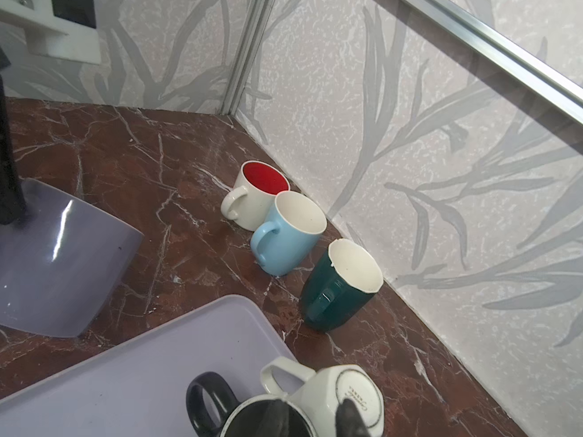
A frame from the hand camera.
Keeping the white mug located at (246,204) visible while masking the dark mug located at (344,280), from which side of the image should a card slide in: right or left?

right

If the dark mug located at (344,280) were nudged slightly to the right in the image, would the gap between it and the white mug located at (246,204) in the photo shrink?

no

In a top-to-bottom list of what's in the photo, would the dark mug located at (344,280) be placed after the white mug located at (246,204)?

yes

